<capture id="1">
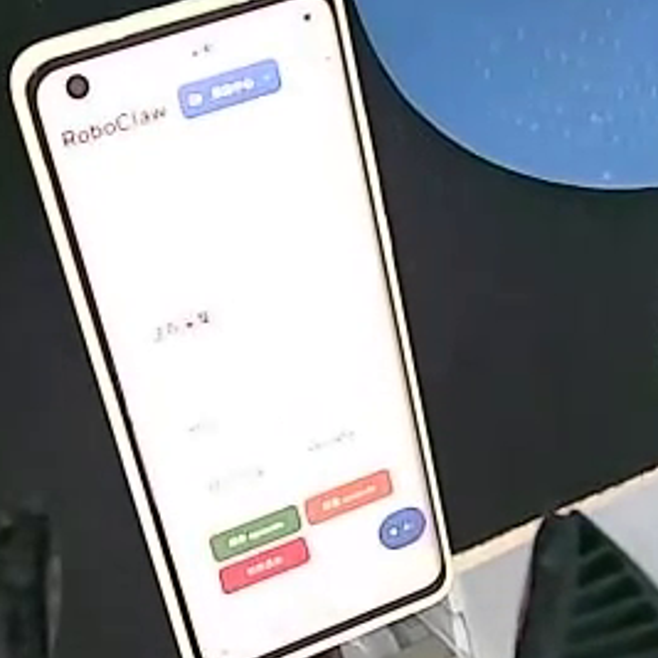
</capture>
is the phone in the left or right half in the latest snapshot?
Left
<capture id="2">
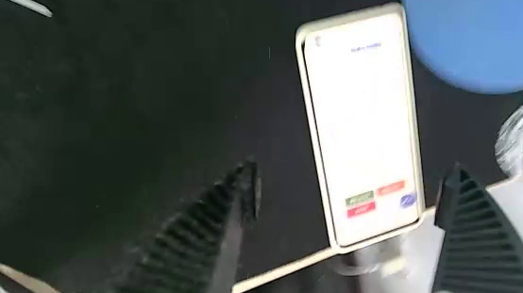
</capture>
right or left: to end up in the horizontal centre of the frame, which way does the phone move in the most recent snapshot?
Left
